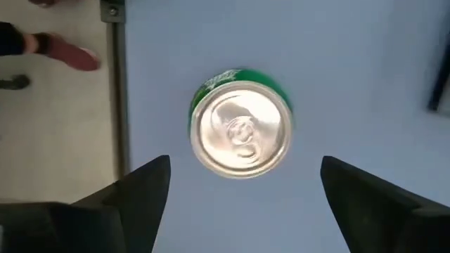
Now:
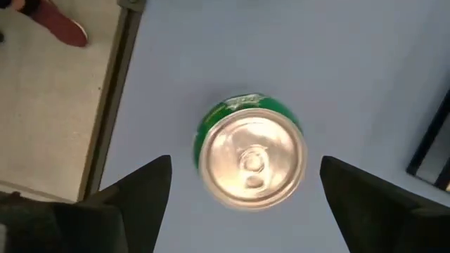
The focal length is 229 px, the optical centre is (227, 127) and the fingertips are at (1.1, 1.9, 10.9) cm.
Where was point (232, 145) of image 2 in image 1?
[218, 120]
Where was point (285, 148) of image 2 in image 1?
[270, 115]
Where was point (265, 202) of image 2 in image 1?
[260, 170]
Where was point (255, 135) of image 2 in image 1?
[238, 107]
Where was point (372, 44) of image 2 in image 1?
out of view
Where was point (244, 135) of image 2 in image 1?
[227, 109]
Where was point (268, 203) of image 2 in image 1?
[263, 170]
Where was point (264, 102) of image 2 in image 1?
[240, 75]
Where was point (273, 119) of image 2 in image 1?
[252, 89]
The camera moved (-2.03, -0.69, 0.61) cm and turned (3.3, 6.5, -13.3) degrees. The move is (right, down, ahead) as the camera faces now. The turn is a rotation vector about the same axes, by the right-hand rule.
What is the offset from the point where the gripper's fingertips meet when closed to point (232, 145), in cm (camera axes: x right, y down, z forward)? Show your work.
In image 1: (218, 120)
Lens distortion: small
With the camera's turn undone = (218, 120) rotated by (-3.3, -6.5, 13.3) degrees = (192, 128)
Parallax in x = 192 - 232 = -40 px
Pixels from centre = 192 - 227 = -35 px
Depth = (focal length * move right - pixels from centre * move ahead) / parallax = (229 * (-2.03) - (-35) * 0.61) / (-40) = (-464.87 - (-21.35)) / (-40) = -443.52 / (-40) = 11.1 cm
Right of the camera = (x - centre x) * depth / focal length = (232 - 227) * 11.1 / 229 = 0.2 cm
Down from the camera = (y - centre y) * depth / focal length = (145 - 127) * 11.1 / 229 = 0.9 cm
From the fingertips = (right, down, depth) - fingertips = (0.2, 0.9, 11.1) - (1.1, 1.9, 10.9) = (-0.9, -1.0, 0.2) cm
Is that point where the fingertips would close? maybe
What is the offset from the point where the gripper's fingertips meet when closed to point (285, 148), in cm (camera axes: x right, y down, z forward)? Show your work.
In image 1: (270, 115)
Lens distortion: small
With the camera's turn undone = (270, 115) rotated by (-3.3, -6.5, 13.3) degrees = (244, 135)
Parallax in x = 244 - 285 = -41 px
Pixels from centre = 244 - 227 = 17 px
Depth = (focal length * move right - pixels from centre * move ahead) / parallax = (229 * (-2.03) - 17 * 0.61) / (-41) = (-464.87 - 10.37) / (-41) = -475.24 / (-41) = 11.6 cm
Right of the camera = (x - centre x) * depth / focal length = (285 - 227) * 11.6 / 229 = 2.9 cm
Down from the camera = (y - centre y) * depth / focal length = (148 - 127) * 11.6 / 229 = 1.1 cm
From the fingertips = (right, down, depth) - fingertips = (2.9, 1.1, 11.6) - (1.1, 1.9, 10.9) = (1.8, -0.8, 0.7) cm
Is that point where the fingertips would close? maybe
